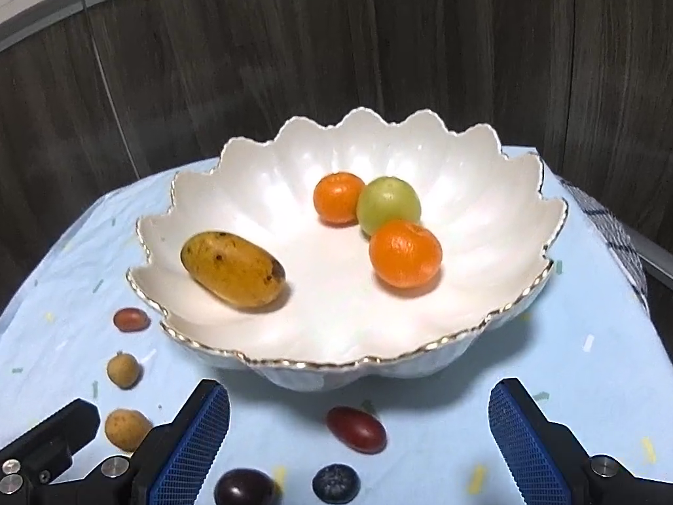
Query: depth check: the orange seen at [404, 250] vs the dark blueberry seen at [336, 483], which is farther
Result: orange
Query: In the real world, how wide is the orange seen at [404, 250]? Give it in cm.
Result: 4.5
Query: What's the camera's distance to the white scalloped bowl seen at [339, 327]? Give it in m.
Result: 0.247
